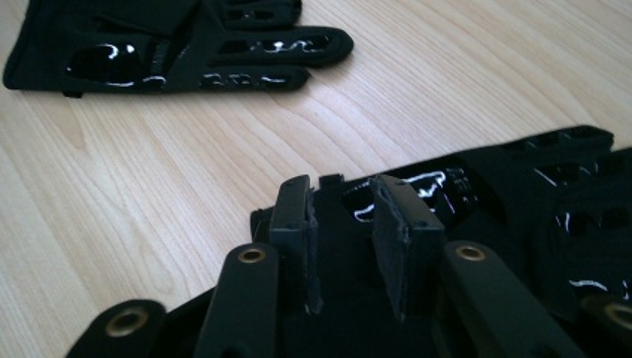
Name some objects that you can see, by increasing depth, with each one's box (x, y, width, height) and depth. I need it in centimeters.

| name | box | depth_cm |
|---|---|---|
| black glove | [343, 127, 289, 194] | 15.6 |
| black glove | [3, 0, 350, 95] | 20.4 |

